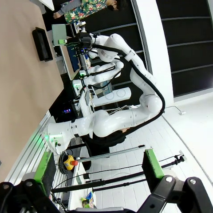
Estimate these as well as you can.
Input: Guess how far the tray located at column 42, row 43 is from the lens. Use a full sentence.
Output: The camera sees the tray located at column 42, row 43 at a depth of 0.77 m.
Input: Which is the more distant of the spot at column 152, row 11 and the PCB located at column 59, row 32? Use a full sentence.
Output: Between the PCB located at column 59, row 32 and the spot at column 152, row 11, the one that lies farther from the camera is the spot at column 152, row 11.
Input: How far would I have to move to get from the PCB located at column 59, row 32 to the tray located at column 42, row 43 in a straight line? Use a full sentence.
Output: Between the PCB located at column 59, row 32 and the tray located at column 42, row 43, the distance is 0.11 m.
